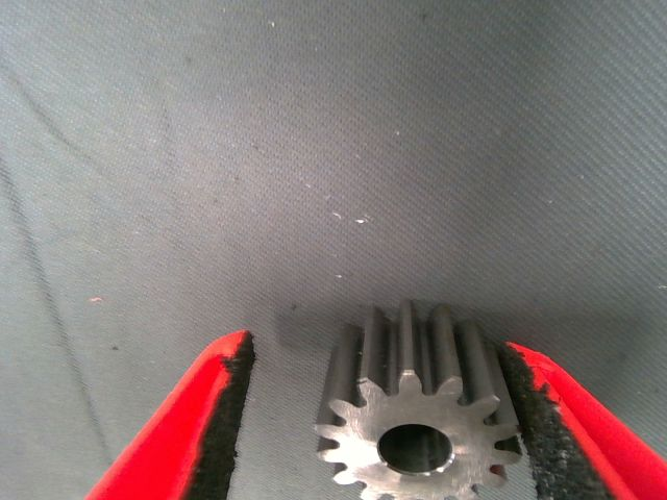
So how far away from us is the surface at (372, 69) in this picture? Report lengths in centimetres. A rough figure will do. Digits only. 8
Camera-to-surface at (108, 348) range? Report lengths in centimetres. A rough figure will do. Digits only. 12
distance from the surface at (372, 69) to the surface at (108, 348)? Report lengths in centimetres. A rough figure will do. Digits only. 10
